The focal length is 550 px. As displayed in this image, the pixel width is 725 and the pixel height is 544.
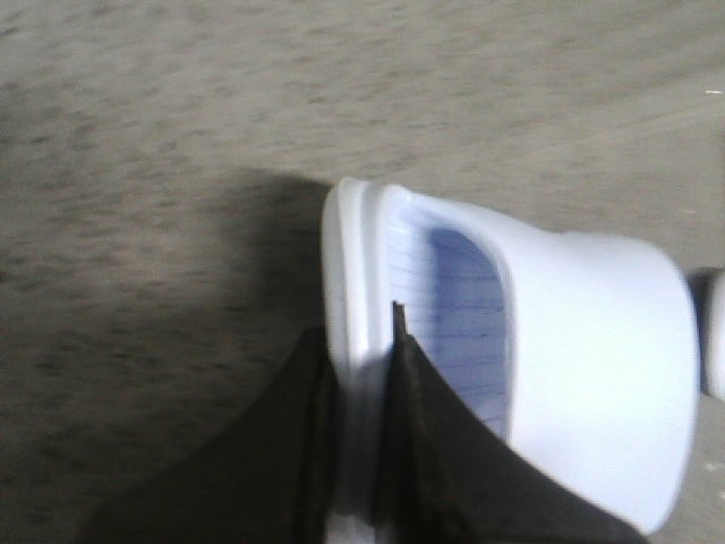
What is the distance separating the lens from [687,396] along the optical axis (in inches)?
7.76

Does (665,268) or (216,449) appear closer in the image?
(216,449)

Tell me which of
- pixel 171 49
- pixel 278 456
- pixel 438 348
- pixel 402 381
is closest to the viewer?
pixel 278 456

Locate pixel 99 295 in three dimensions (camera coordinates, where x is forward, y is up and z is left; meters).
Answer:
(0.125, -0.011, 0.059)

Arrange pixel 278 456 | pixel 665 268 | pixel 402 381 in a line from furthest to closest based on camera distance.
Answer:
pixel 665 268, pixel 402 381, pixel 278 456

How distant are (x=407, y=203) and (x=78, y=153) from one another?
0.263 ft

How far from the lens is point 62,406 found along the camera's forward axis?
11.8 cm

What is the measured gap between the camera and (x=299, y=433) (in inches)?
3.04

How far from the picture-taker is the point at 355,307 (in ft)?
0.376

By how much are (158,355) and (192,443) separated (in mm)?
23

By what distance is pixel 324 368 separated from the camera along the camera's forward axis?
10.5cm

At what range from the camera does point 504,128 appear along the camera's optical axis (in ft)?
0.787

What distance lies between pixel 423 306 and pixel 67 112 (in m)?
0.104

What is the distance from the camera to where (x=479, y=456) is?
7.4 cm

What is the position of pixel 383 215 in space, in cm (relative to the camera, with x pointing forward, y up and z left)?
(13.2, 0.7, -0.5)

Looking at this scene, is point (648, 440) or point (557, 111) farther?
point (557, 111)

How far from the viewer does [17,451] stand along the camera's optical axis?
112 mm

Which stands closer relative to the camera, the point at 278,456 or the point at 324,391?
the point at 278,456

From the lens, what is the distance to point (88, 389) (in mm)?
121

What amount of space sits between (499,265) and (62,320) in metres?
0.112

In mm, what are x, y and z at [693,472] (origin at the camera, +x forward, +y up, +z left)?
(327, -132, -193)

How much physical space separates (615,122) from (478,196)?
139 mm
